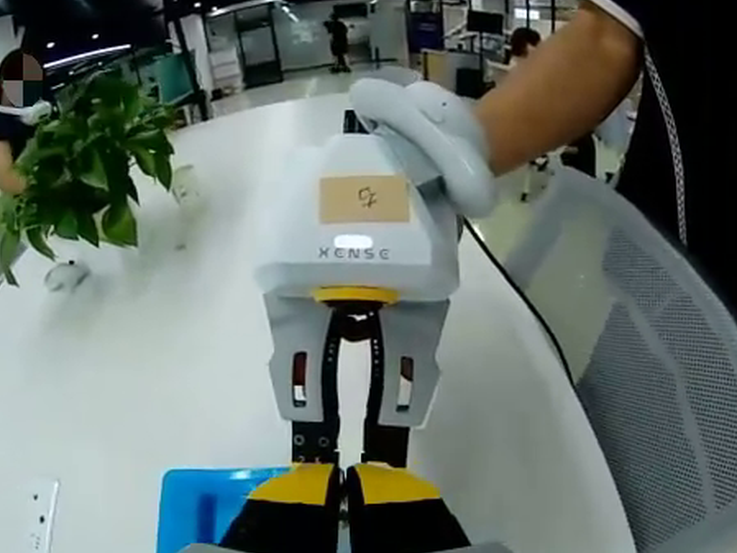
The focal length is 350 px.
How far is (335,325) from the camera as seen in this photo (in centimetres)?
16.3

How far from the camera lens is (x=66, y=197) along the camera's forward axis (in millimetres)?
350

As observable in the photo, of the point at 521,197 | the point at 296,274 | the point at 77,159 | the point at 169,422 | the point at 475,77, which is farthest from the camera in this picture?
the point at 475,77

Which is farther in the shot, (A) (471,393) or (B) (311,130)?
(B) (311,130)

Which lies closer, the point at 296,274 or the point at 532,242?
the point at 296,274

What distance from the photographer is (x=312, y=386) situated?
15.7 centimetres

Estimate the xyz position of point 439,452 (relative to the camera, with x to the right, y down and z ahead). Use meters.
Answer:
(0.063, 0.148, 0.265)

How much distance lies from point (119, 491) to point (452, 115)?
0.393m

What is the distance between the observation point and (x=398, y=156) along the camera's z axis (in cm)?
10.5

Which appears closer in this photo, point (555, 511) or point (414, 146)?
point (414, 146)

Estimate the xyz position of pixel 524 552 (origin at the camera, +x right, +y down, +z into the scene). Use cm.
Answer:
(12.8, 20.9, 18.6)

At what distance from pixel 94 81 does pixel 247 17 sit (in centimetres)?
656.7

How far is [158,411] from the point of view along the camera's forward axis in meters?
0.302

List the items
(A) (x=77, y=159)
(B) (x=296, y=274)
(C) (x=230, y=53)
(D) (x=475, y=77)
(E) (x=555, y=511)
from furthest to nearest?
(C) (x=230, y=53), (D) (x=475, y=77), (A) (x=77, y=159), (E) (x=555, y=511), (B) (x=296, y=274)

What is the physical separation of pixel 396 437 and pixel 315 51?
6827 mm

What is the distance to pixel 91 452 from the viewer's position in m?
0.254

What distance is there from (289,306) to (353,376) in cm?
19.7

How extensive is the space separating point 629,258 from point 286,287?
0.357 metres

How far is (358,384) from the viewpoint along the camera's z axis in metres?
0.325

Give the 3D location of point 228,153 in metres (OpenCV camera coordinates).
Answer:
(-0.408, -0.377, 0.935)

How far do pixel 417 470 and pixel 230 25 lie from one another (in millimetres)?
7127

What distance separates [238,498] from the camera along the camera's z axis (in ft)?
0.765

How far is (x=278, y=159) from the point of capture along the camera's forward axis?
822mm
